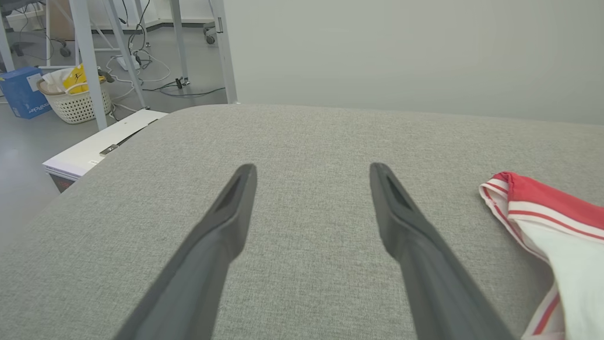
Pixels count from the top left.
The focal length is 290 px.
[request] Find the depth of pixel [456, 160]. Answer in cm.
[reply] 32.5 centimetres
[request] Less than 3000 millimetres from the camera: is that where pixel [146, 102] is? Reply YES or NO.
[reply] YES
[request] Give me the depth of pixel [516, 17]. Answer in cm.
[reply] 51.4 centimetres
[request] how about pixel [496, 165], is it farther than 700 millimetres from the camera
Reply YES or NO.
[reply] NO
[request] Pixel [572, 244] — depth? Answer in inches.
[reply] 8.0 inches
